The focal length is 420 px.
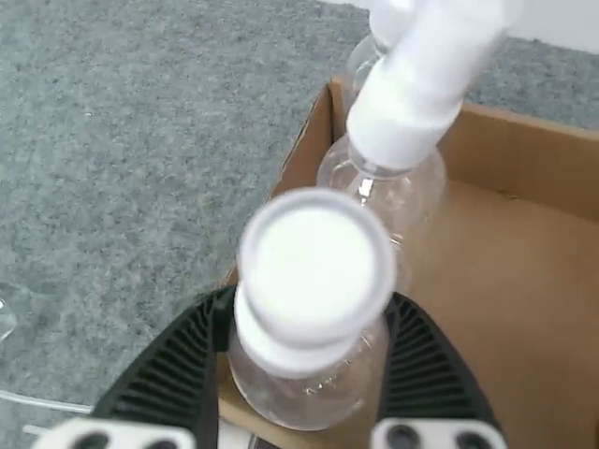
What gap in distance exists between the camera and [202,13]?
347 millimetres

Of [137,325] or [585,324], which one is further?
[137,325]

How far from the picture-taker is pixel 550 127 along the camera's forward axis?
18.5 cm

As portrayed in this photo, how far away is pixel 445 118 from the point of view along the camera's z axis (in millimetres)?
103

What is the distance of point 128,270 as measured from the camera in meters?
0.238

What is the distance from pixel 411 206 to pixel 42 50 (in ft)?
1.181

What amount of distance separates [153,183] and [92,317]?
88 mm

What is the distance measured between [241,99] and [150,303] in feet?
0.499

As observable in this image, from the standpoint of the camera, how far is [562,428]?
175 mm

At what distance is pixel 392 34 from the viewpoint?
5.06 inches

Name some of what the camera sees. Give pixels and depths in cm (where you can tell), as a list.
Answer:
- capped bottle (313, 271)
- standing bottle (393, 177): 12.4 cm

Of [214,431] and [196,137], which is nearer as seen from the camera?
[214,431]

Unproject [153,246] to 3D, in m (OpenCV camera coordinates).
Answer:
(-0.089, 0.012, 0.244)

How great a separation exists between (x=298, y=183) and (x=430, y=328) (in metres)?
0.120

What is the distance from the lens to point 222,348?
109mm

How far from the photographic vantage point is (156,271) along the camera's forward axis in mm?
236

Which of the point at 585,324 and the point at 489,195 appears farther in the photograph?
the point at 489,195

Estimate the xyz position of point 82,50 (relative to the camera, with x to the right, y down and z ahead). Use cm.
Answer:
(-18.3, -14.1, 34.2)
